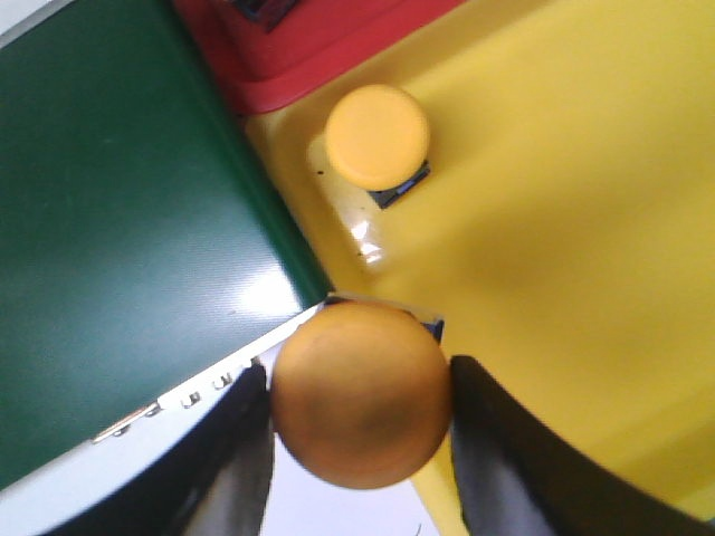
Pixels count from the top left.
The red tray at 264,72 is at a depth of 270 millimetres.
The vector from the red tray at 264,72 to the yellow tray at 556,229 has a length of 163 millimetres.
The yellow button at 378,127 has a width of 38 millimetres.
